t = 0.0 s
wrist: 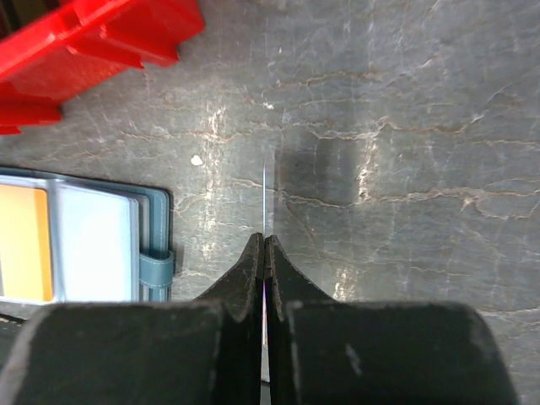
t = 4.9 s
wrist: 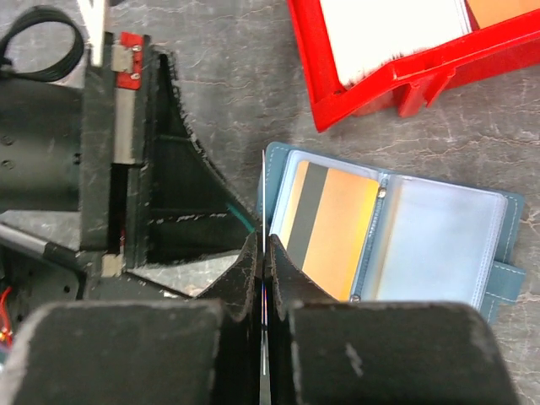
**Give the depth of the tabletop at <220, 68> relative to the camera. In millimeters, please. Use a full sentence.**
Looking through the camera, the tabletop at <220, 68> is about 247 millimetres away.

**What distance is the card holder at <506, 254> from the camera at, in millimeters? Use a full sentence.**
The depth of the card holder at <506, 254> is 195 millimetres.

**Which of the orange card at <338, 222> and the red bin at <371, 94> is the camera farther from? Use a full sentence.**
Of the orange card at <338, 222> and the red bin at <371, 94>, the one farther from the camera is the orange card.

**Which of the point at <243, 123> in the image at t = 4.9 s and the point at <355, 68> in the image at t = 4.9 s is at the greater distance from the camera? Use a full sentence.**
Out of the point at <243, 123> in the image at t = 4.9 s and the point at <355, 68> in the image at t = 4.9 s, the one further from the camera is the point at <243, 123> in the image at t = 4.9 s.

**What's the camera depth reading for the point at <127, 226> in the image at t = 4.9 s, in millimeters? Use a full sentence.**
The z-distance from the camera to the point at <127, 226> in the image at t = 4.9 s is 145 millimetres.

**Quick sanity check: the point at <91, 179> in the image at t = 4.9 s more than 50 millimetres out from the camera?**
yes

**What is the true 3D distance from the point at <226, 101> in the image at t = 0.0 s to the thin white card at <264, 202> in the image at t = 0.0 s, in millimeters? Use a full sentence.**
Going straight from the point at <226, 101> in the image at t = 0.0 s to the thin white card at <264, 202> in the image at t = 0.0 s covers 64 millimetres.

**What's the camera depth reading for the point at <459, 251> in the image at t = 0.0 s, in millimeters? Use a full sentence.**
Along the camera's viewing axis, the point at <459, 251> in the image at t = 0.0 s is 189 millimetres out.

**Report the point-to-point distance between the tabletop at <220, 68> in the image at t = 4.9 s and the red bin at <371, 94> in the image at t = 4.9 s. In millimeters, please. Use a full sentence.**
As the crow flies, the tabletop at <220, 68> in the image at t = 4.9 s to the red bin at <371, 94> in the image at t = 4.9 s is 135 millimetres.

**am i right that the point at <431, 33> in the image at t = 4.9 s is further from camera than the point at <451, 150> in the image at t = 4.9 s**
no

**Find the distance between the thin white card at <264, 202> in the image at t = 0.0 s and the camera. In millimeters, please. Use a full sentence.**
From the lens, the thin white card at <264, 202> in the image at t = 0.0 s is about 203 millimetres away.

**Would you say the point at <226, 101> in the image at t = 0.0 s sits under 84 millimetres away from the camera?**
no

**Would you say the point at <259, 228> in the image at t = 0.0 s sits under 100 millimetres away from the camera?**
no

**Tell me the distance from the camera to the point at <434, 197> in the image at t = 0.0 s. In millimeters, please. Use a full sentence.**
From the look of it, the point at <434, 197> in the image at t = 0.0 s is 184 millimetres from the camera.

